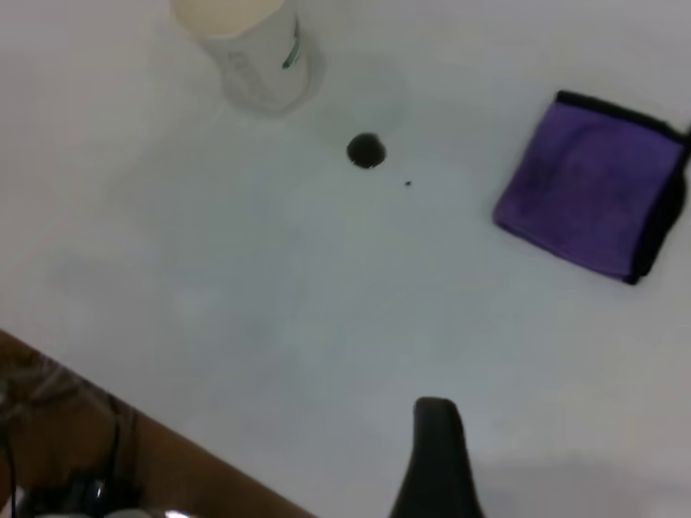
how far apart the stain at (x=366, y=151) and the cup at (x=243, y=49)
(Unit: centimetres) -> Roughly 12.6 cm
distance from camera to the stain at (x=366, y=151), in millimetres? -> Roughly 520 mm
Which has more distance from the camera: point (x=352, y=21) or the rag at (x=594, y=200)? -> Point (x=352, y=21)
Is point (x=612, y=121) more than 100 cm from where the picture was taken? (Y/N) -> N
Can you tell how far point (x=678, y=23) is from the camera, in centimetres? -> Roughly 51.3 cm
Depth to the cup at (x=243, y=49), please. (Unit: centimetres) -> Roughly 44.7 cm
